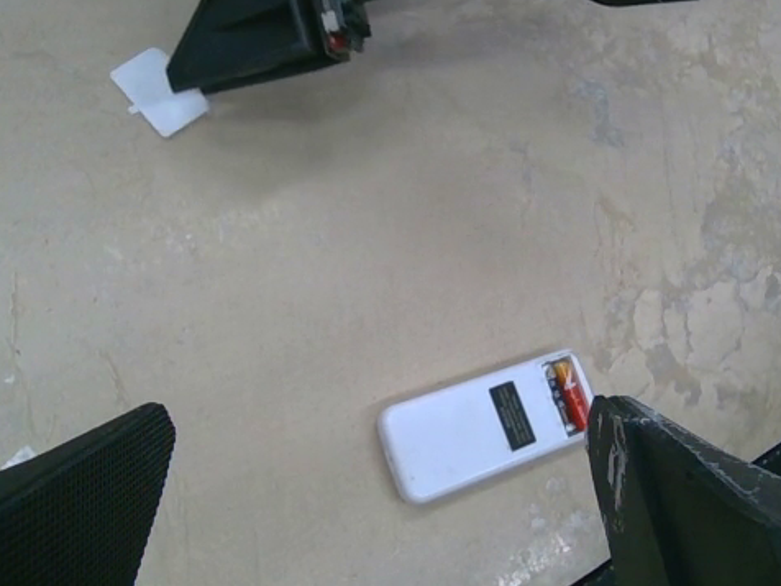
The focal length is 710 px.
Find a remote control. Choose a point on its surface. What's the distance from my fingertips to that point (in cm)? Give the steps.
Where the fingertips would meet: pixel (387, 409), depth ≈ 14.8 cm
Remote control: pixel (483, 427), depth ≈ 38.9 cm
Forward = object depth − fingertip depth = 38.9 − 14.8 = 24.1 cm
Right of the fingertips ≈ 3.9 cm
Down from the fingertips ≈ 5.0 cm
Distance = √(forward² + right² + down²) = √(24.1² + 3.9² + 5.0²) = 24.9 cm
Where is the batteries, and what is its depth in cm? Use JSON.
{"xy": [566, 391], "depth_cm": 42.0}
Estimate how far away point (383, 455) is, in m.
0.383
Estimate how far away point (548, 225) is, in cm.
46.8
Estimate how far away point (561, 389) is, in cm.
41.9
